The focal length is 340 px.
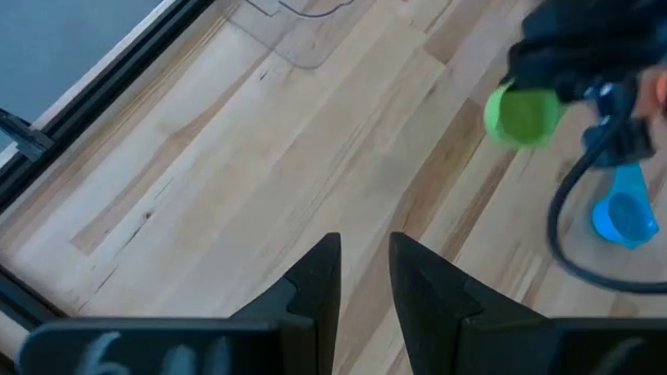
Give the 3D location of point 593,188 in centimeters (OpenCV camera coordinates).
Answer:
(32.2, 0.1, 41.6)

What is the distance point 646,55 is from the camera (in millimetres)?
208

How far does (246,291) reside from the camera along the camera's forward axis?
349 mm

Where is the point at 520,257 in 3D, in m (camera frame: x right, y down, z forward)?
(0.214, 0.080, 0.387)

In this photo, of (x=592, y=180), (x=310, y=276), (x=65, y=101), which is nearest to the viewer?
(x=310, y=276)

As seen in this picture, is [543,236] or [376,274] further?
[543,236]

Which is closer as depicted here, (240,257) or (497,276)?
(240,257)

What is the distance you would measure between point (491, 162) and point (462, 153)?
0.037 m

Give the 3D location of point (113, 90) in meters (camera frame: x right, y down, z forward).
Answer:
(-0.242, -0.107, 0.376)

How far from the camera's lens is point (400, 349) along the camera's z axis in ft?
1.155

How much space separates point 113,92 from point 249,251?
23.3cm

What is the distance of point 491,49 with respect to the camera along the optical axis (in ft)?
1.459

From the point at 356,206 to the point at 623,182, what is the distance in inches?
12.40

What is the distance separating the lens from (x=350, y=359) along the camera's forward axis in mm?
345

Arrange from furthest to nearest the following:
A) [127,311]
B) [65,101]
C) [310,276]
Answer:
[65,101] > [127,311] > [310,276]

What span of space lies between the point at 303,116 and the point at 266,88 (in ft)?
0.181

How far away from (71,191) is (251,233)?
0.189 metres

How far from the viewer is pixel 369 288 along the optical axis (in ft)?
1.187

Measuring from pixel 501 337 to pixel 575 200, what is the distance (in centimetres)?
45.2

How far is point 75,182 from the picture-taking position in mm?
354

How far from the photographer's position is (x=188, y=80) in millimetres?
391

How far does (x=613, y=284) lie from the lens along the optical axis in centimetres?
39.1
